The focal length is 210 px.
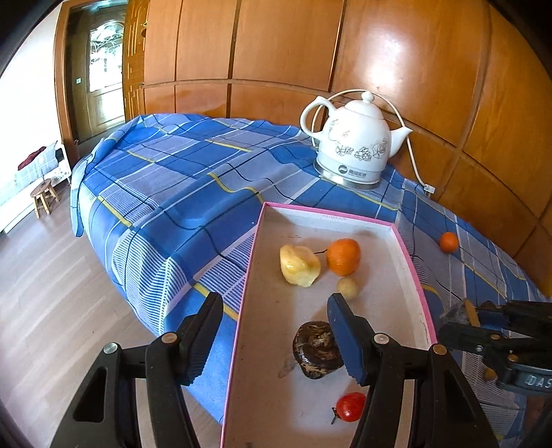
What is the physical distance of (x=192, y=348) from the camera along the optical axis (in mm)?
69

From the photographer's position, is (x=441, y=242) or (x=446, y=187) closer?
(x=441, y=242)

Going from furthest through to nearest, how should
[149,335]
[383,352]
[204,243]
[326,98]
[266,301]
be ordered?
[149,335], [326,98], [204,243], [266,301], [383,352]

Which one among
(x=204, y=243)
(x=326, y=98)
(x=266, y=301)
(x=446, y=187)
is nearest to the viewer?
(x=266, y=301)

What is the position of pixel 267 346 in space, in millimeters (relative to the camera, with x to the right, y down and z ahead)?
(-6, 91, 166)

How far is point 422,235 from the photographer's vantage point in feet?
1.010

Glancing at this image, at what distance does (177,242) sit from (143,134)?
0.548 m

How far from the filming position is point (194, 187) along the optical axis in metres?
0.306

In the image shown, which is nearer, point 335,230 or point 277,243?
point 277,243

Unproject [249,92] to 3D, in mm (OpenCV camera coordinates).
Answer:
(-87, -508, 598)

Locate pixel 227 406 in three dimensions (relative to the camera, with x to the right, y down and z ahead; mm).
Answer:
(-31, 109, 106)

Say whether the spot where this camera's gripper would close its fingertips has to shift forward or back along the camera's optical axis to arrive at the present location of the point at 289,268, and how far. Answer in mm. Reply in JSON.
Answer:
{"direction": "forward", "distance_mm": 71}

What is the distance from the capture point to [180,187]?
1.079 ft

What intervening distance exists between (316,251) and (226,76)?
73.5 centimetres

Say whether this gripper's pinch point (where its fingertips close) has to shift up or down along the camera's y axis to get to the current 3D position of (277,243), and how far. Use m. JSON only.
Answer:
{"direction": "up", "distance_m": 0.031}

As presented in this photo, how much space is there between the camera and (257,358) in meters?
0.156

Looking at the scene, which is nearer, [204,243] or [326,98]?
[204,243]

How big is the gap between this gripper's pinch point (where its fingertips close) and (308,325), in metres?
0.057

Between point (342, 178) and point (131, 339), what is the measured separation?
837mm

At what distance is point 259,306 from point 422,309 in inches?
6.81

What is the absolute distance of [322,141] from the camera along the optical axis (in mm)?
389

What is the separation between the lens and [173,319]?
17.6 centimetres

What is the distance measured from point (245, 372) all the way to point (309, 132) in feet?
1.406

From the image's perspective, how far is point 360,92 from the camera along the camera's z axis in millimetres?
425

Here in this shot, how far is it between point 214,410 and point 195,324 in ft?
0.416

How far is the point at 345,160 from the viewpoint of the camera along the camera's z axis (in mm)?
364

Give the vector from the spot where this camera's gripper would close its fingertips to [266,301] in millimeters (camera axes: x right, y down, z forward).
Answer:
(-8, 24, 67)
